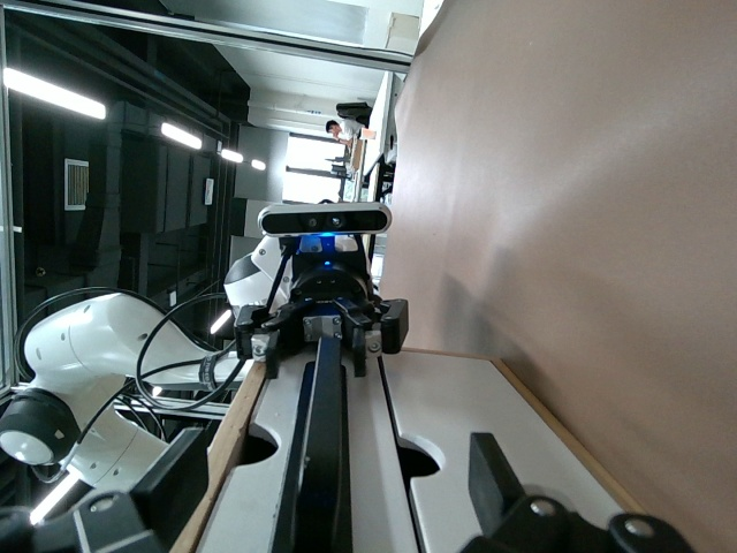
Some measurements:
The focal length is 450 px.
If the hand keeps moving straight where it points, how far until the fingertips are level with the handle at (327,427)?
1.1 cm
